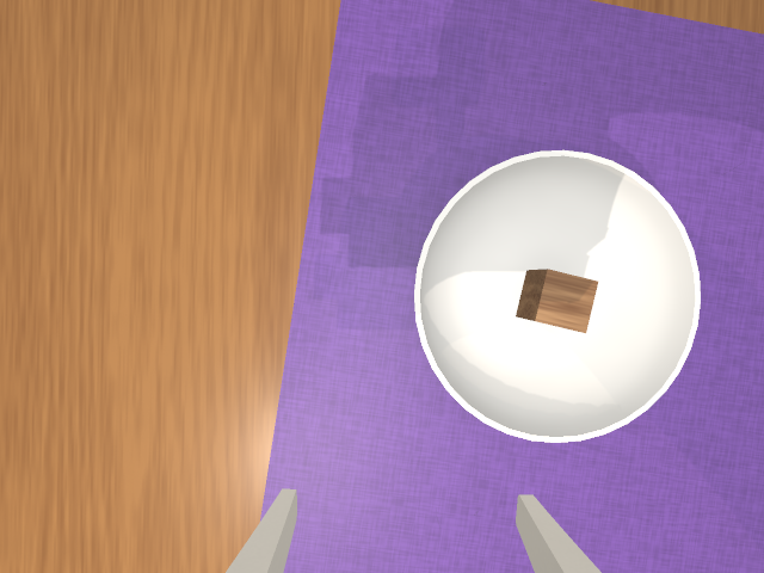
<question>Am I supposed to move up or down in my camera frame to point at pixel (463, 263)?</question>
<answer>Up.</answer>
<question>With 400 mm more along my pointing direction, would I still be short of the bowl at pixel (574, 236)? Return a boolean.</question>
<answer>False</answer>
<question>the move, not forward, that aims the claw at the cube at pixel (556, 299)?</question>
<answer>Right by 88 mm, up by 37 mm.</answer>
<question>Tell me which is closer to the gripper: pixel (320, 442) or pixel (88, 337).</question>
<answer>Pixel (320, 442).</answer>
